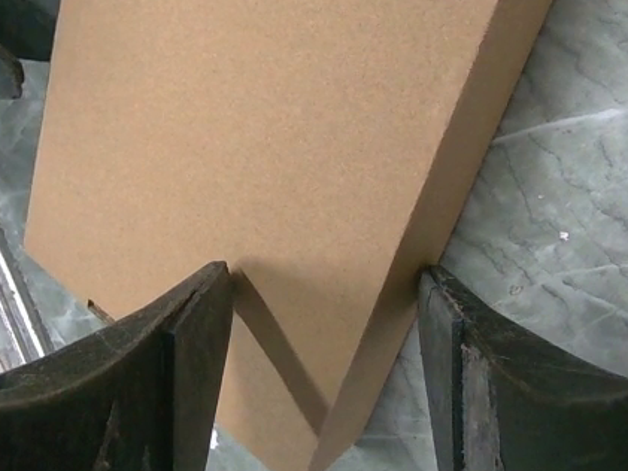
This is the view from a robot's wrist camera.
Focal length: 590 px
gripper lateral delta to the box at (297, 32) (centimetres) ... left by 0.8
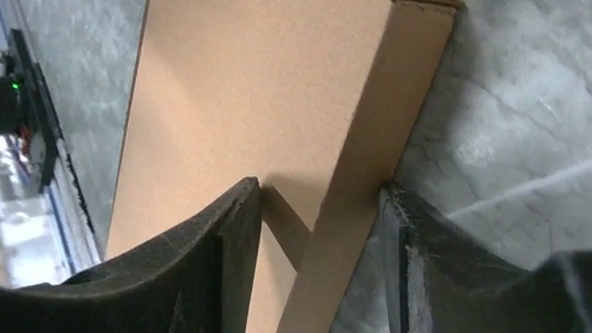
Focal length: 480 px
gripper lateral delta to the box at (288, 56) (centimetres) ... left by 1.2
